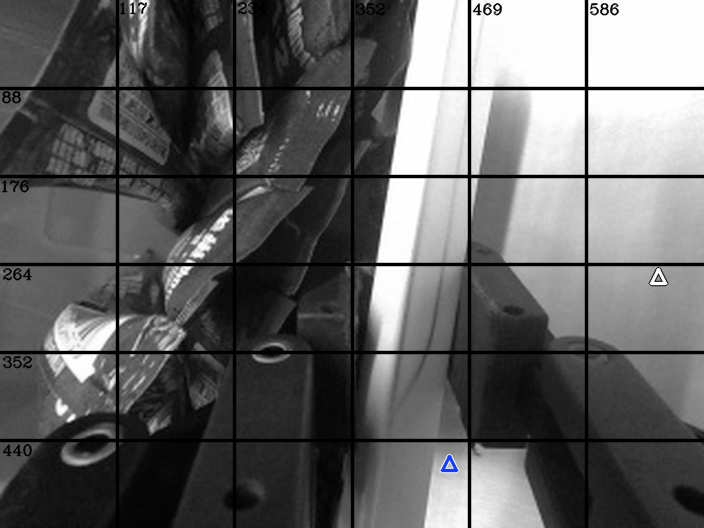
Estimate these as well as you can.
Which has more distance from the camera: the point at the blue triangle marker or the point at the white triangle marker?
point at the blue triangle marker

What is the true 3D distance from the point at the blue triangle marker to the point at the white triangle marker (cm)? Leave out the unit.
7.7

